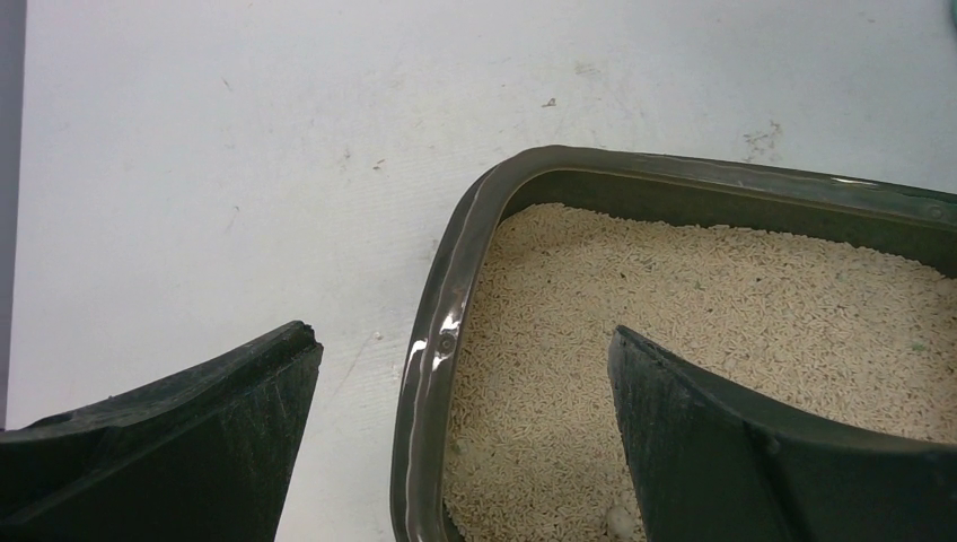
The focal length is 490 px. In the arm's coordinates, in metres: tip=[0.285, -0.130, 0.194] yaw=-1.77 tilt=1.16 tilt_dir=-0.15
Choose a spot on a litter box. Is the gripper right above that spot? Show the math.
Litter box: pixel (895, 219)
Going straight down, the gripper lands at: (498, 374)
Error right in the picture ≈ 0.206 m
Error up in the picture ≈ 0.072 m
Picture right, in the arm's axes = (cos(yaw), sin(yaw)) = (cos(-1.77), sin(-1.77)) = (-0.198, -0.980)
Picture up, in the arm's axes = (-sin(yaw), cos(yaw)) = (0.980, -0.198)
Move = error right * picture right + error up * picture up = 0.206 * (-0.198, -0.980) + 0.072 * (0.980, -0.198) = (0.030, -0.216) m
Goal = tip + move = (0.285, -0.130) + (0.030, -0.216) = (0.315, -0.346) m
Length of the move = sqrt(0.030^2 + (-0.216)^2) = 0.218 m
Lined up (within 0.02 m)? 0.218 >= 0.02, so no
